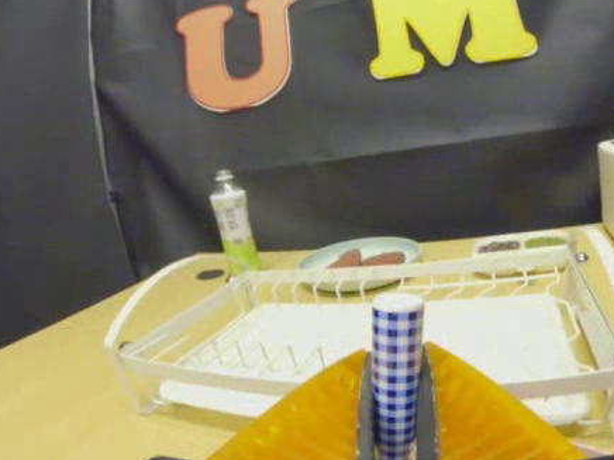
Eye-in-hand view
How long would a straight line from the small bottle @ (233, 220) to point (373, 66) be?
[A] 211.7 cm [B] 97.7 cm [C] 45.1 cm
C
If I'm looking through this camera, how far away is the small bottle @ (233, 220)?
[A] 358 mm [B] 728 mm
B
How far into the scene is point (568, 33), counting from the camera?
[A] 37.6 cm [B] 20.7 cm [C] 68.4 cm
C
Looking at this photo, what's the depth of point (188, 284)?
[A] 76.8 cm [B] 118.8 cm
A
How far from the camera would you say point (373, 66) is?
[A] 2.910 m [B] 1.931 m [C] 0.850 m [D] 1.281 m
C
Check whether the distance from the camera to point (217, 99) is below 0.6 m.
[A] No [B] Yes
A
